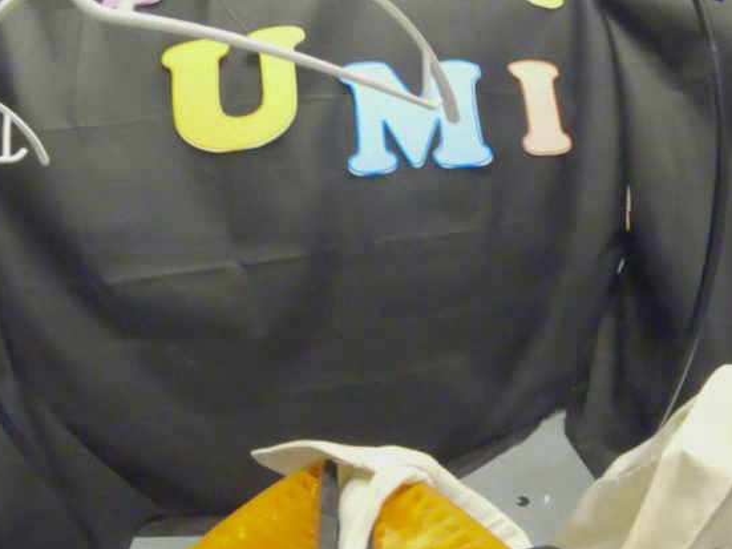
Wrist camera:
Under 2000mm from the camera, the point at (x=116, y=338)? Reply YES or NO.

YES.

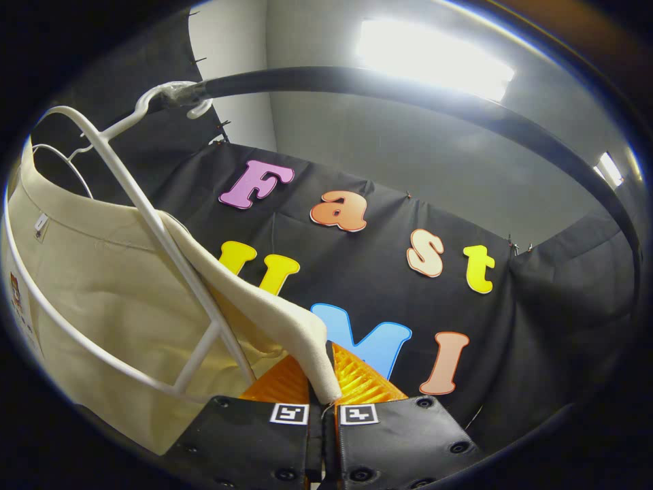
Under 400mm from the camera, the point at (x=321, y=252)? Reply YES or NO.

NO.

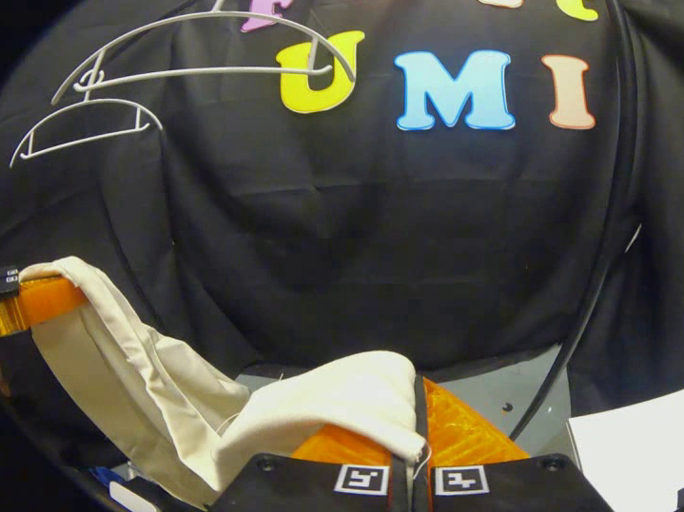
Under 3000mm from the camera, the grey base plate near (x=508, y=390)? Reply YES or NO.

YES.

